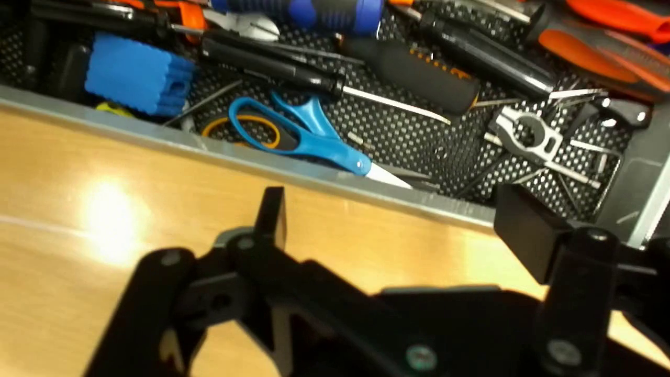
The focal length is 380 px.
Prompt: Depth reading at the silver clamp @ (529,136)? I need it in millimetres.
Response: 312

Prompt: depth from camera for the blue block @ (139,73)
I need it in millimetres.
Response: 274

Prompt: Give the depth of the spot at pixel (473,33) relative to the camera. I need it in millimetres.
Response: 290

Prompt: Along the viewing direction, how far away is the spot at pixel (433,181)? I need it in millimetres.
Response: 324

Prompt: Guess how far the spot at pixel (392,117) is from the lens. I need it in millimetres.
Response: 316

